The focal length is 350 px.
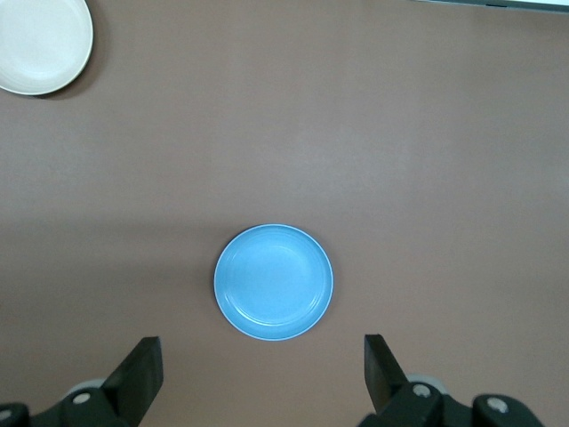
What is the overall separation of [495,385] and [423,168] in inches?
16.46

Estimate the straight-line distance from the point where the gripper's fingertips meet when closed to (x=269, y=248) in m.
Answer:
0.42

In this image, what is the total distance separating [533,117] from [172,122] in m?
0.62

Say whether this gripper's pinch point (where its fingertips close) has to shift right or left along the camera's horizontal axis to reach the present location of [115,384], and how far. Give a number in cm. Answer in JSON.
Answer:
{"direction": "left", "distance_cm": 4.6}

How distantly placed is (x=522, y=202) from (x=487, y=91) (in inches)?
8.00

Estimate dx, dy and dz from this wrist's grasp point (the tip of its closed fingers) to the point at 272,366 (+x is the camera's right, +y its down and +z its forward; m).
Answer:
(-0.014, 0.207, 0.438)

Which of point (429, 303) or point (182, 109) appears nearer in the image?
point (182, 109)

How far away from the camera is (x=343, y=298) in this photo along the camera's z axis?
598 millimetres

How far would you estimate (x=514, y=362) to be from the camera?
0.62m

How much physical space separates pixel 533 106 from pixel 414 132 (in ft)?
0.70

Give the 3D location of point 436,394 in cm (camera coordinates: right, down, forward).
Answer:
(4.5, 5.4, 10.2)

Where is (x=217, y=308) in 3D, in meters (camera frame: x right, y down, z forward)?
(-0.119, 0.160, 0.590)

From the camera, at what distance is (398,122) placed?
582 mm

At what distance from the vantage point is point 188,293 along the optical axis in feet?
1.92

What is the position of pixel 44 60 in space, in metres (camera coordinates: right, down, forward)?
(-0.388, -0.248, 0.545)

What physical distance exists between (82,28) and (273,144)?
350 mm

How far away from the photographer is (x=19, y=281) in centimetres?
57.4

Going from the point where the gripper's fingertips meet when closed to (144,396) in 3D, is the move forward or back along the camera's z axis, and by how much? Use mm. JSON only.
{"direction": "back", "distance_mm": 33}

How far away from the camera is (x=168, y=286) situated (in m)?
0.58

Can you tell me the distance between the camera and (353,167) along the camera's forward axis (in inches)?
23.00

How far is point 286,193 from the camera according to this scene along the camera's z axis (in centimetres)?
58.2

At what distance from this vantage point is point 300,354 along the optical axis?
602 millimetres

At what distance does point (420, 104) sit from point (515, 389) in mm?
542
